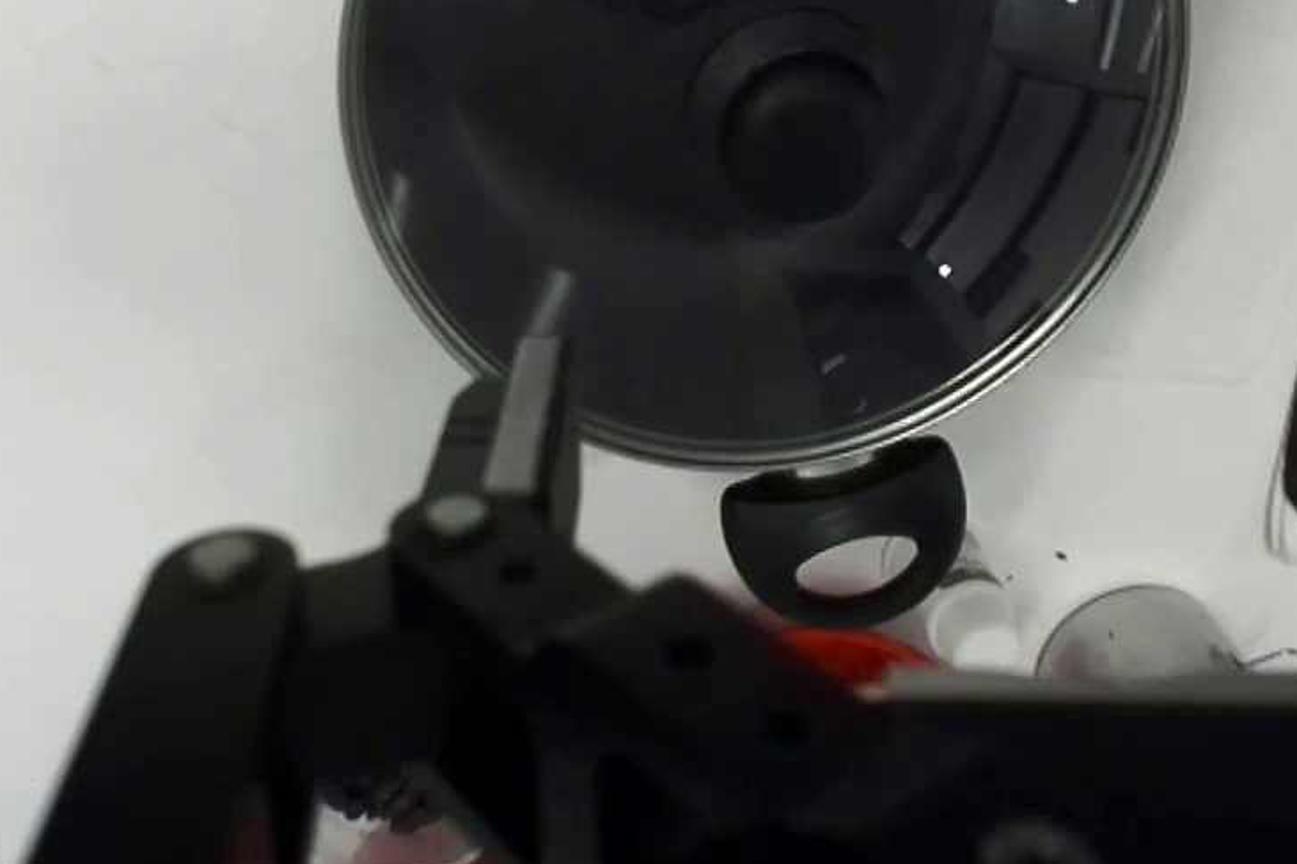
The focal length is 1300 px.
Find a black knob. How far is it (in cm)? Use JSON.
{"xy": [804, 109], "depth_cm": 33.5}
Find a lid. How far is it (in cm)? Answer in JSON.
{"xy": [765, 47], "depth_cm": 34.7}
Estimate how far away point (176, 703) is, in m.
0.094
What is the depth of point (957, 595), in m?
0.539
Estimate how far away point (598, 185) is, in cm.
37.5
